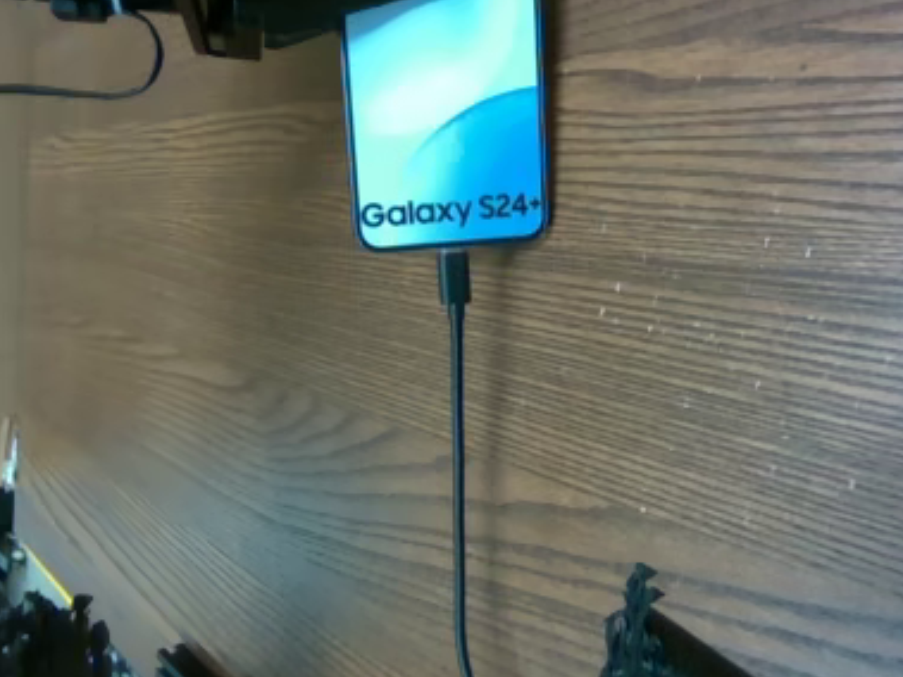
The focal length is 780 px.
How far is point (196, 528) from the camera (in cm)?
53.0
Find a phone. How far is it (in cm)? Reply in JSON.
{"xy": [441, 48], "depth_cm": 29.0}
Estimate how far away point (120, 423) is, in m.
0.630
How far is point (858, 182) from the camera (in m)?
0.223
